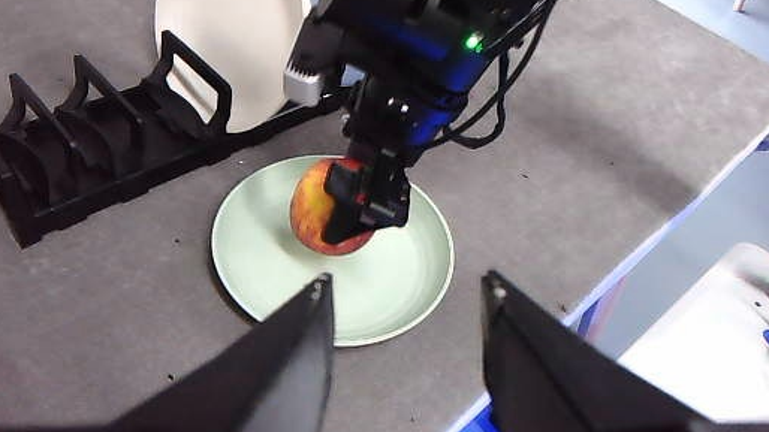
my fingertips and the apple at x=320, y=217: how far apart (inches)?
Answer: 15.5 inches
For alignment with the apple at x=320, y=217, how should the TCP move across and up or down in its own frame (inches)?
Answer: 2.6 inches left and 5.9 inches down
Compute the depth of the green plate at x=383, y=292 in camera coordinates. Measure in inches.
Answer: 21.8 inches
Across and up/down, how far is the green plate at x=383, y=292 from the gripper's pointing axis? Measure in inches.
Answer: 0.8 inches left and 8.9 inches down
